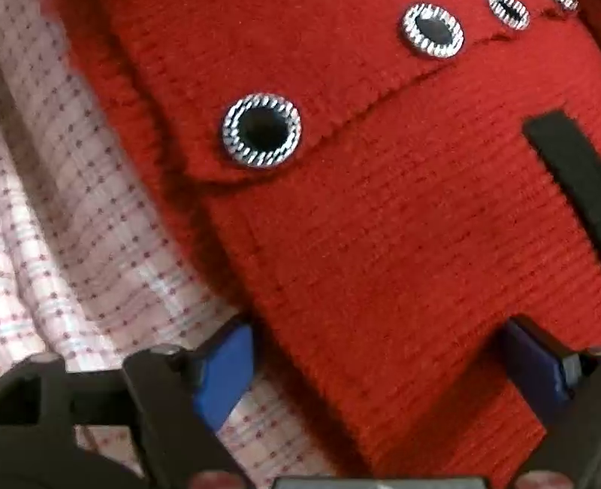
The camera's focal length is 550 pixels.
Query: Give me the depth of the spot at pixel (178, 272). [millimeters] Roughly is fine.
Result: 150 mm
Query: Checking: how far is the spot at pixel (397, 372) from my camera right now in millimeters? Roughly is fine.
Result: 143 mm
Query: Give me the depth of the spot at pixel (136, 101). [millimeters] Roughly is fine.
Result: 144 mm
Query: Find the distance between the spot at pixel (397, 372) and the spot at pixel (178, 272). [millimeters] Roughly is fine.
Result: 64 mm
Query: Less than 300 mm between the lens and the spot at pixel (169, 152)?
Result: Yes
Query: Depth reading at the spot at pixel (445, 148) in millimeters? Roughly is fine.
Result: 165 mm
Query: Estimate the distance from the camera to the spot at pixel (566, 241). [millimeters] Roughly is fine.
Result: 179 mm
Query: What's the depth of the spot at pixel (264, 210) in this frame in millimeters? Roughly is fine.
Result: 144 mm
